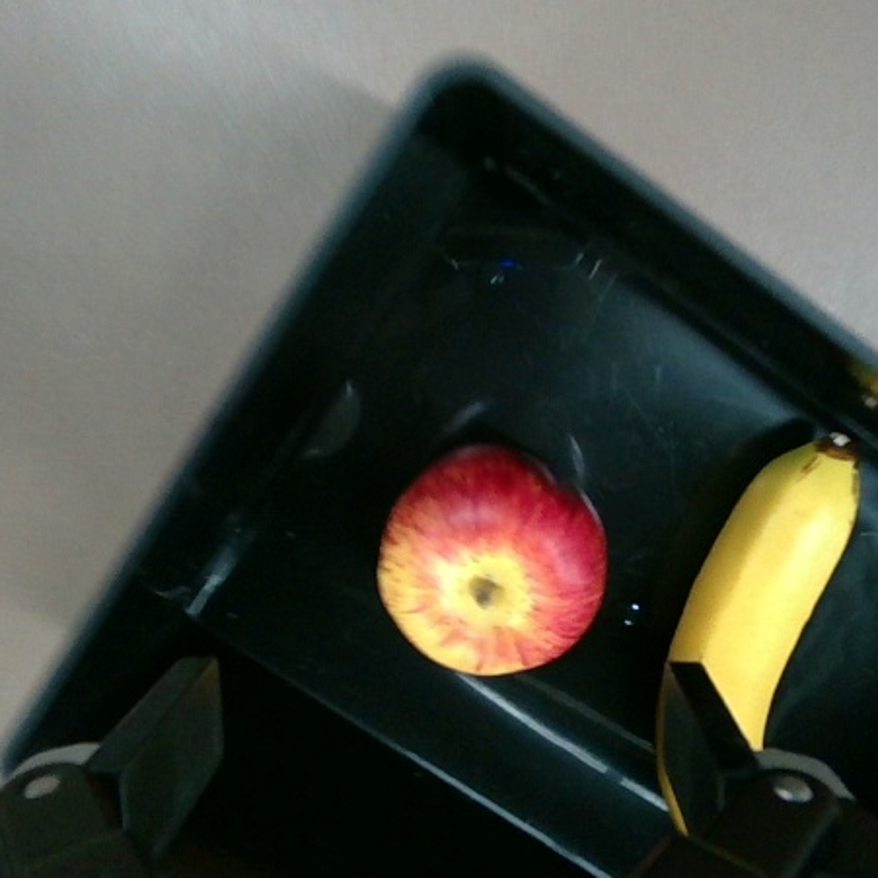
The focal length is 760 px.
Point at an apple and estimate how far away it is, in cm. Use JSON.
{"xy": [493, 555], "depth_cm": 23.0}
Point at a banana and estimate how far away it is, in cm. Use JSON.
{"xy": [769, 565], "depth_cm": 25.6}
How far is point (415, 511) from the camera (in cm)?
23.6
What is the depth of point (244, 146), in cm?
26.9
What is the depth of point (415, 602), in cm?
23.4
